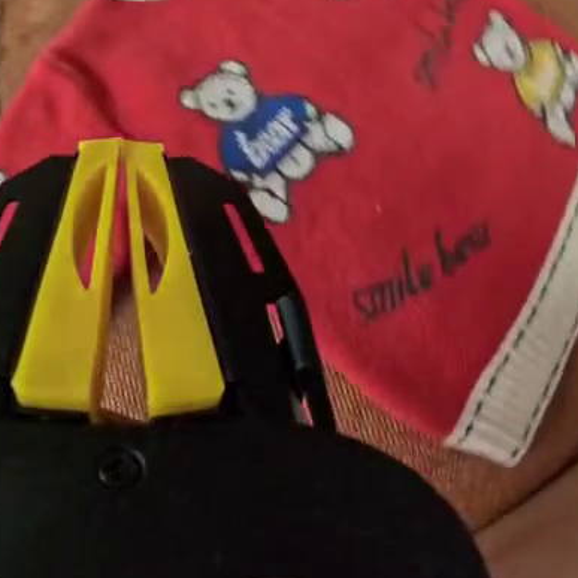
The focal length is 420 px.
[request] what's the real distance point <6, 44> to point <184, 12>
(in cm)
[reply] Around 28.1 cm
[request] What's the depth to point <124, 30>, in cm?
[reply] Around 42.1 cm
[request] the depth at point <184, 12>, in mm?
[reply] Around 440 mm
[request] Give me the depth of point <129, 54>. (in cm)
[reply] Around 41.7 cm
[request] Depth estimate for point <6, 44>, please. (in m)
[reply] Around 0.433 m
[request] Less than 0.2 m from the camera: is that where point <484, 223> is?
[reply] Nope
